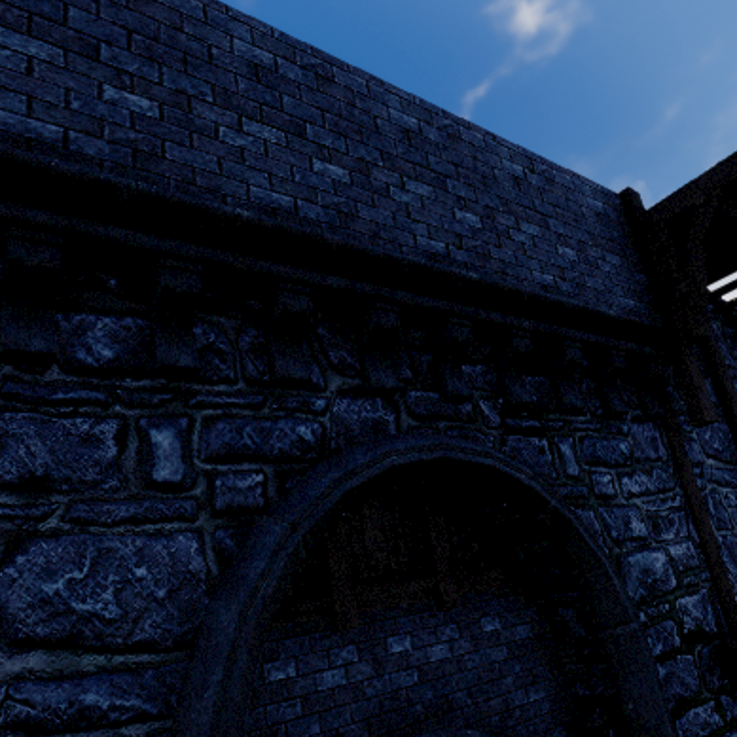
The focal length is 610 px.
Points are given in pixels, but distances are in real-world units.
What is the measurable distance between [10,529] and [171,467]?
1.10 metres

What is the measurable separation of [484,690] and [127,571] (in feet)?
14.3

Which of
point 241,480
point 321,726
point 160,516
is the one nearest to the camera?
point 160,516

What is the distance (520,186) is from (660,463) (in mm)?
4378

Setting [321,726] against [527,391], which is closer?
[321,726]

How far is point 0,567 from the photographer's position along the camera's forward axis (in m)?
3.68

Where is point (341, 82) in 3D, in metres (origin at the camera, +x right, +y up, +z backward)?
(-0.27, 3.07, -6.86)

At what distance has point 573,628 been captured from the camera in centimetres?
713

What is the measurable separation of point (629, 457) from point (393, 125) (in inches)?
207

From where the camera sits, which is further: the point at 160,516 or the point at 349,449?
the point at 349,449

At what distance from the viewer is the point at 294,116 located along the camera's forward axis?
618 cm

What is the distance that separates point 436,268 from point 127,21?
3.46 meters

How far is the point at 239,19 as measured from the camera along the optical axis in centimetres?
628

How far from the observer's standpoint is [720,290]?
11277 mm

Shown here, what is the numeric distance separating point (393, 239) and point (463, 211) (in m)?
1.39

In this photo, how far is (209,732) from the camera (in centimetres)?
370

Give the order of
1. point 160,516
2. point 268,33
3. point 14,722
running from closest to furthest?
point 14,722 < point 160,516 < point 268,33

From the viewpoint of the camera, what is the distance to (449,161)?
7497mm

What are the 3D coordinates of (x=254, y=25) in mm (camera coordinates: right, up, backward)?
(-1122, 3395, -6387)

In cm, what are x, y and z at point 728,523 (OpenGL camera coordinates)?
(550, -239, -893)

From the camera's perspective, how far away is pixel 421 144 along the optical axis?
7286 mm

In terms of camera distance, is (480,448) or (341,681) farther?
(480,448)

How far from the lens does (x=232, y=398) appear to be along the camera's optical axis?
16.6 ft
